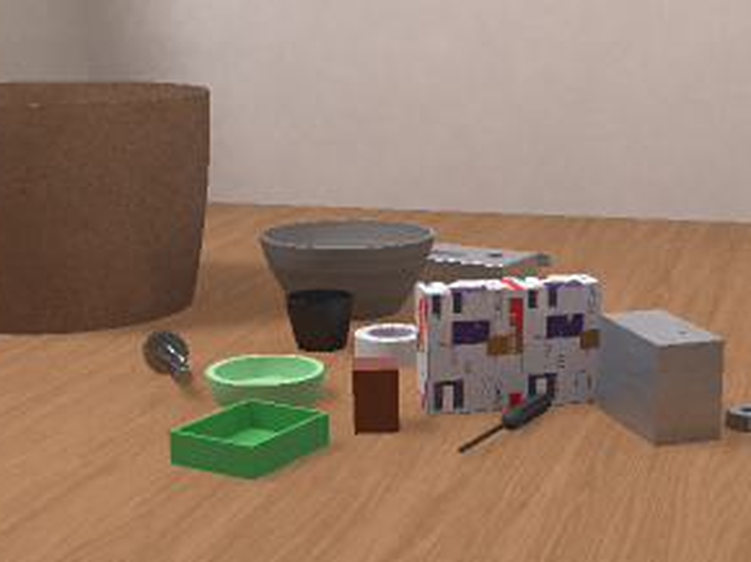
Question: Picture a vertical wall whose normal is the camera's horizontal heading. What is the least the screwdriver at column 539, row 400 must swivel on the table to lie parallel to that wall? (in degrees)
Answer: 58

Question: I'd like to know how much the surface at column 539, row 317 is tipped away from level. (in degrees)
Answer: 90

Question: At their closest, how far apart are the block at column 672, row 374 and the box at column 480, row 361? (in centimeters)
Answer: 1.1

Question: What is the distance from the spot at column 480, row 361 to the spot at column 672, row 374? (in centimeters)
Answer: 12.3

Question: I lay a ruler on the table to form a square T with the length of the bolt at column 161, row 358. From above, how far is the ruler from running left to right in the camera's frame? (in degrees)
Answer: 18

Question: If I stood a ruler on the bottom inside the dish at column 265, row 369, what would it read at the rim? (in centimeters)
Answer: 1.3

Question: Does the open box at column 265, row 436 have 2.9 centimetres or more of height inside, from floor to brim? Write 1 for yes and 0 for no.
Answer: 0

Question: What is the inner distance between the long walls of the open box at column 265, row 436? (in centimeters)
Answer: 5.0

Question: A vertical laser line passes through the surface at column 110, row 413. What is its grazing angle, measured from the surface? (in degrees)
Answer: 90

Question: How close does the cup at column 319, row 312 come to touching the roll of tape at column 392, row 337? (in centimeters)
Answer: 1.6

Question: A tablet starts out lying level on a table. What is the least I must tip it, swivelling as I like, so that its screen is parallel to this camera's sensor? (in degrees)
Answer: 78

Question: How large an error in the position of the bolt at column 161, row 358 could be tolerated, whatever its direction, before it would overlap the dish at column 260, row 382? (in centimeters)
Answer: 0.8

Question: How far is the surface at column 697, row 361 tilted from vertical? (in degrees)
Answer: 0

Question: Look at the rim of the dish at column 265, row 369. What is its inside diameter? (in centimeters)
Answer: 6.2

